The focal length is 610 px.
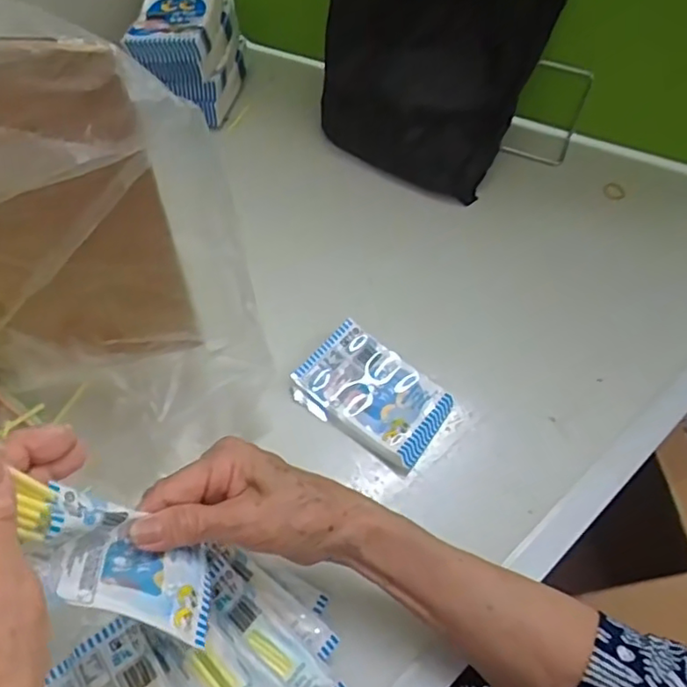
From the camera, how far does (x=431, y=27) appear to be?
0.531m

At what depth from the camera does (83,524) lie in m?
0.278

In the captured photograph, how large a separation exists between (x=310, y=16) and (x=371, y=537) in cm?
50.7

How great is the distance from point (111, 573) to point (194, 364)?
15.4cm

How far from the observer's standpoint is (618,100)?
0.631 metres

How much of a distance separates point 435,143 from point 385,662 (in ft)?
1.424

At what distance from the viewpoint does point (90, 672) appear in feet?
1.132

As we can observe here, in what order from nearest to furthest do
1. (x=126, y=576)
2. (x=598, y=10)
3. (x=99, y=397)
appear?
(x=126, y=576), (x=99, y=397), (x=598, y=10)

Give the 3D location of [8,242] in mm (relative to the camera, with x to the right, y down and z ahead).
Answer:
(-184, -56, 337)

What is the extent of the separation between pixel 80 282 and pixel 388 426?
233 mm

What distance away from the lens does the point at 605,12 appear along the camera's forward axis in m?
0.660

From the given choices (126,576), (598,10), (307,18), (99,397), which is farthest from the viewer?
(598,10)

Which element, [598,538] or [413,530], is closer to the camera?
[413,530]

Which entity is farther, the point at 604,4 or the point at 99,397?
the point at 604,4

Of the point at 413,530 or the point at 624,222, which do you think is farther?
the point at 624,222

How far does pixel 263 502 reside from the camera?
317mm

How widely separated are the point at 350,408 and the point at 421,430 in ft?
0.181

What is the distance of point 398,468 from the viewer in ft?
1.455

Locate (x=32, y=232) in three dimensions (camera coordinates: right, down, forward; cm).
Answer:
(-17.0, -6.1, 33.6)

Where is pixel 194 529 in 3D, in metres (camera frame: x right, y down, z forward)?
(-0.075, 0.094, 0.310)

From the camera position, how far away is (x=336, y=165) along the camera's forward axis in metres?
0.612

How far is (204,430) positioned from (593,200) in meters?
0.468

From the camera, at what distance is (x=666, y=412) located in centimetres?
54.0
